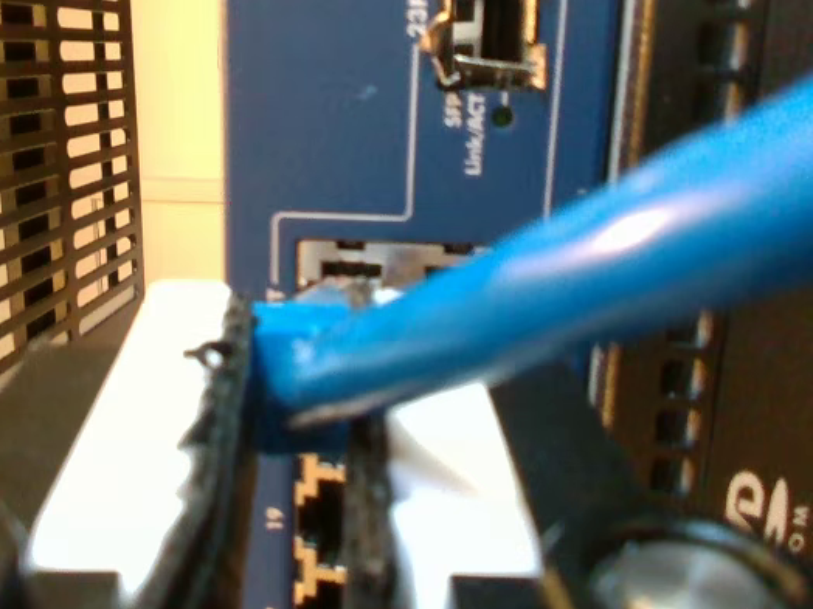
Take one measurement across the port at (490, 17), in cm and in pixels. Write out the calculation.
Physical span ~ 1.1 cm
Edges: (436, 17), (539, 17)
Span in pixels = 539 - 436 = 103 px
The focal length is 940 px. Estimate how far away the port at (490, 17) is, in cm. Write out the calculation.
Distance = focal length * physical span / span in pixels = 940 * 1.1 / 103 = 10.0 cm
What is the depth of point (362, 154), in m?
0.11
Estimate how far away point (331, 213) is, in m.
0.11
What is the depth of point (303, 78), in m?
0.11
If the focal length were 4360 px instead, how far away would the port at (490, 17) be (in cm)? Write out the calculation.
Distance = focal length * physical span / span in pixels = 4360 * 1.1 / 103 = 46.6 cm
